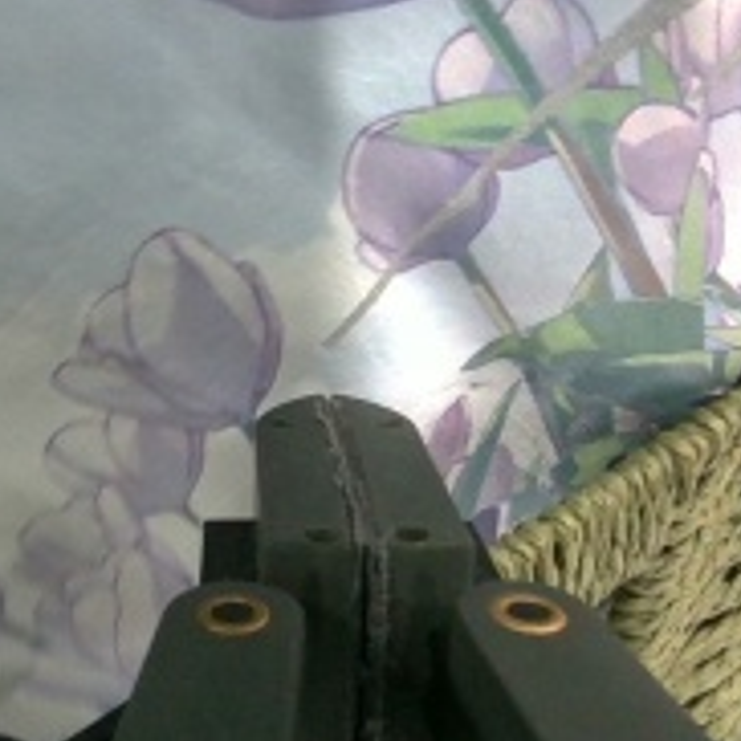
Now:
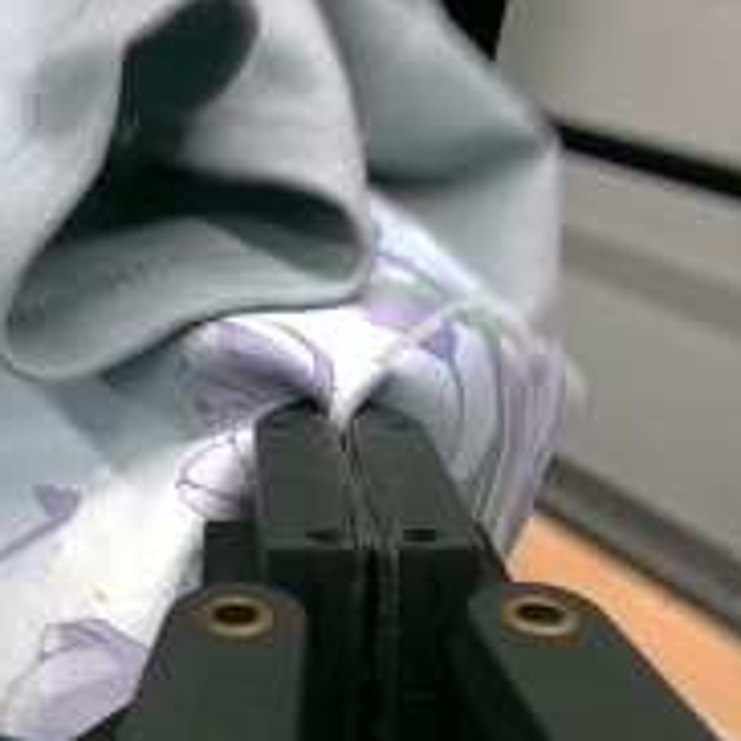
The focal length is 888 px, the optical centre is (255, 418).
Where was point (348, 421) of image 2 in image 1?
moved
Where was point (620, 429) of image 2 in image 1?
out of view
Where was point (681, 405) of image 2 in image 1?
out of view
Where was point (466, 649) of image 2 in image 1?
on the gripper
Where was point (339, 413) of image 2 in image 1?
moved
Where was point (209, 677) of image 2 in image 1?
on the gripper
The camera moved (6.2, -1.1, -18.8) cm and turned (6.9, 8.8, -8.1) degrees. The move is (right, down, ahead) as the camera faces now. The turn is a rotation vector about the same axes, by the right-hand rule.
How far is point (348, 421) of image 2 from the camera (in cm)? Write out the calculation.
Match in image 1: it moved, so can't triangulate
Depth by eye ≈ 11.8 cm
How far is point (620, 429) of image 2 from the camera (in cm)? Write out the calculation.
Match in image 1: out of view, so can't triangulate
Depth by eye ≈ 151.1 cm
